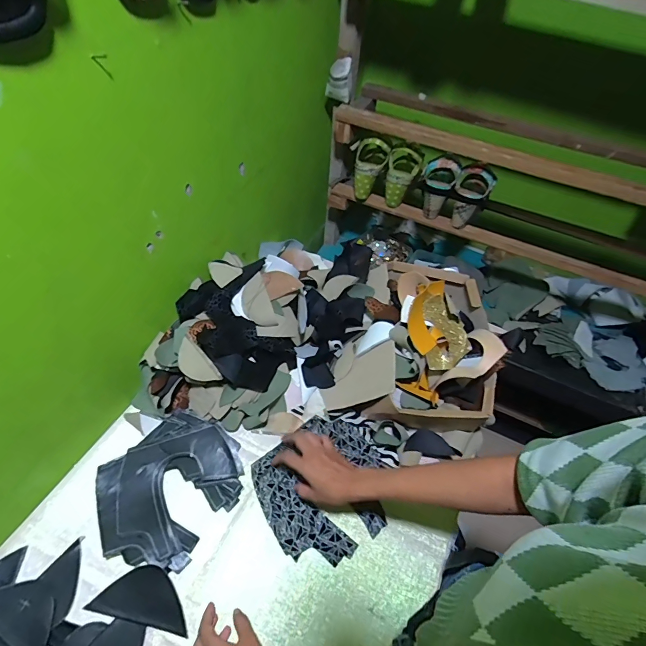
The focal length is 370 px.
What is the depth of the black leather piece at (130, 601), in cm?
52.1
